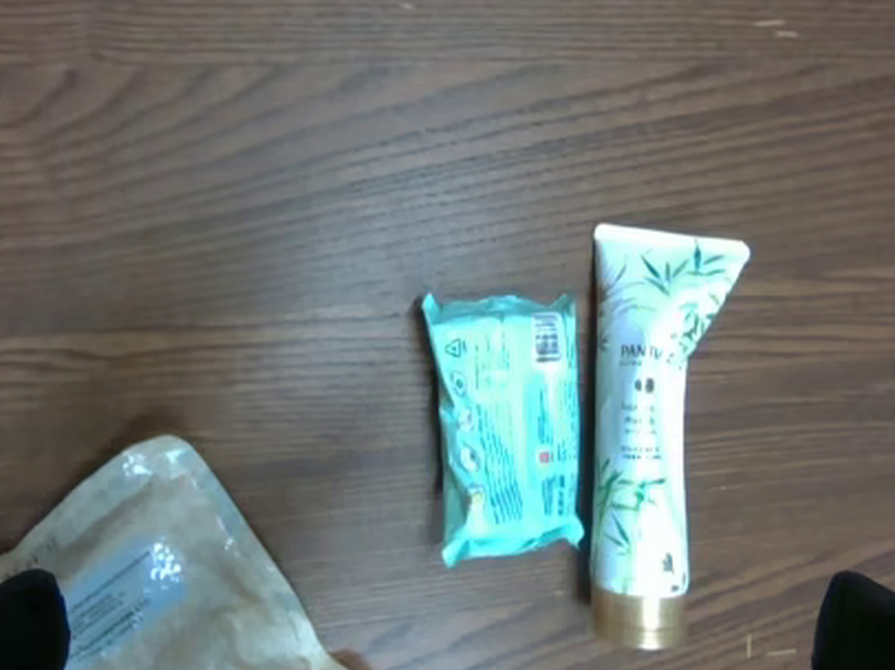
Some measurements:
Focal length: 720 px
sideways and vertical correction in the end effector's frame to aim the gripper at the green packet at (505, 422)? 4 cm to the right / 11 cm down
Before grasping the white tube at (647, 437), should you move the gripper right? Yes
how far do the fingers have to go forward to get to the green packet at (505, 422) 23 cm
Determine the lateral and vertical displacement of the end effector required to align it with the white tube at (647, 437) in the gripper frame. 11 cm to the right / 11 cm down
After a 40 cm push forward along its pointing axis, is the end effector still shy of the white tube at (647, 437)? No
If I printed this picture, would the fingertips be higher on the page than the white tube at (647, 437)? No
